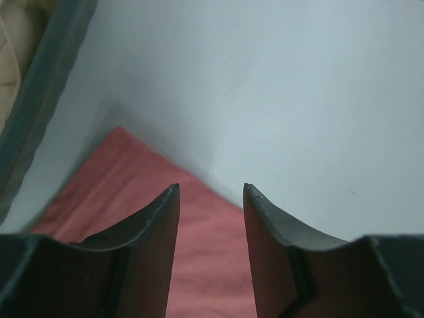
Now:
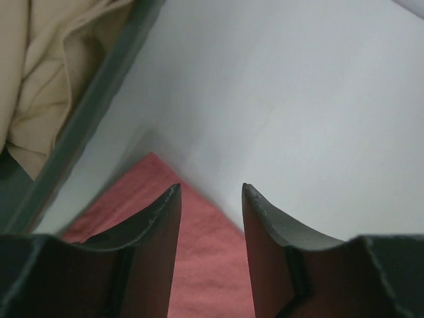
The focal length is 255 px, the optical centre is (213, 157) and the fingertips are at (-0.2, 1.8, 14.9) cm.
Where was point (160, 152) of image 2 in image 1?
[128, 125]
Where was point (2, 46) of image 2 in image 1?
out of view
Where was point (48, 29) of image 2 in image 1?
out of view
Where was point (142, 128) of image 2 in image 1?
[107, 102]
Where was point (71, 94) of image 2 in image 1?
[20, 70]
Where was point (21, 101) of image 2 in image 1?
out of view
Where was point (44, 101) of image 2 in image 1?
out of view
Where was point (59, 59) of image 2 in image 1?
[1, 34]
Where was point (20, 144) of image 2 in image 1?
out of view
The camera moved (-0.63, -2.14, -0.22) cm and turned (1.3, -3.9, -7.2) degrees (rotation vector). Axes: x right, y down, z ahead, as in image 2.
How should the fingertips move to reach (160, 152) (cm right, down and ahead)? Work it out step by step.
Match in image 1: (128, 125)
Lens distortion: small
With the camera's turn undone = (128, 125) rotated by (-1.3, 3.9, 7.2) degrees = (151, 122)
Parallax in y = 122 - 152 = -30 px
Pixels from centre = 122 - 157 = -35 px
Depth = (focal length * move down - pixels from centre * move ahead) / parallax = (255 * (-2.14) - (-35) * (-0.22)) / (-30) = (-545.7 - 7.7) / (-30) = -553.4 / (-30) = 18.4 cm
Right of the camera = (x - centre x) * depth / focal length = (160 - 213) * 18.4 / 255 = -3.8 cm
Down from the camera = (y - centre y) * depth / focal length = (152 - 157) * 18.4 / 255 = -0.4 cm
From the fingertips = (right, down, depth) - fingertips = (-3.8, -0.4, 18.4) - (-0.2, 1.8, 14.9) = (-3.6, -2.2, 3.5) cm
Would closing now pinch that exact spot? no
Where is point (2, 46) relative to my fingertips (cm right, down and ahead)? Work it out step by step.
Match in image 1: out of view, so can't triangulate
Depth: about 15.0 cm
Right of the camera = (x - centre x) * depth / focal length = (2 - 213) * 15.0 / 255 = -12.4 cm
Down from the camera = (y - centre y) * depth / focal length = (46 - 157) * 15.0 / 255 = -6.5 cm
From the fingertips = (right, down, depth) - fingertips = (-12.4, -6.5, 15.0) - (-0.2, 1.8, 14.9) = (-12.2, -8.3, 0.1) cm
Would closing now pinch that exact spot? no
